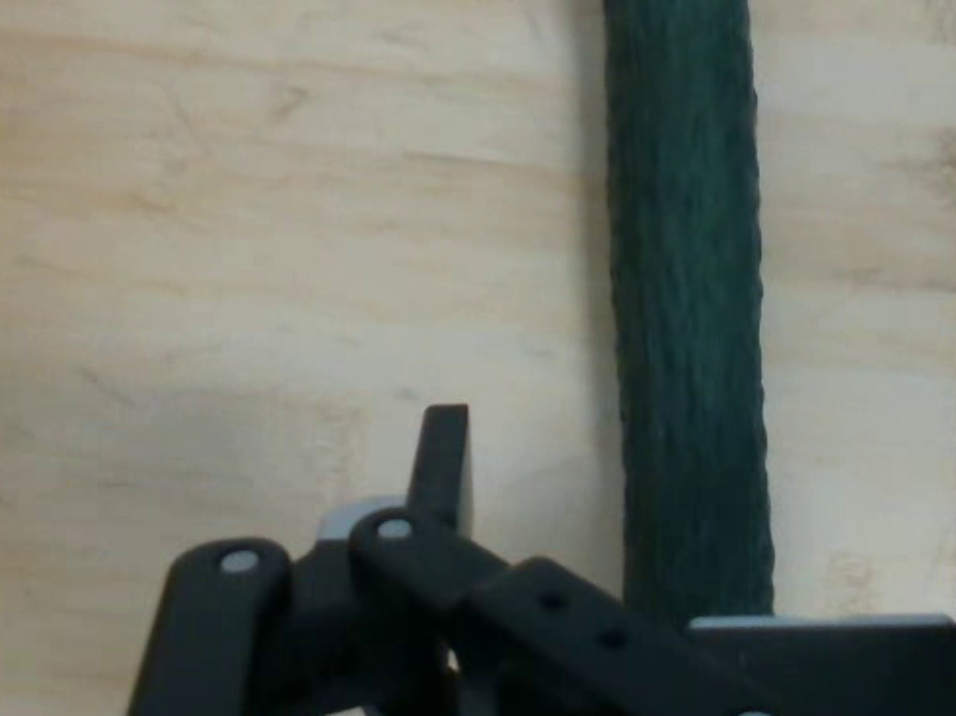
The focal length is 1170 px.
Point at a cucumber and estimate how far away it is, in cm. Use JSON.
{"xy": [682, 160], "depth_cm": 29.4}
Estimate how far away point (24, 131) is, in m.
0.326
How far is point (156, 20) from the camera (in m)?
0.335
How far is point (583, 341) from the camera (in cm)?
31.5
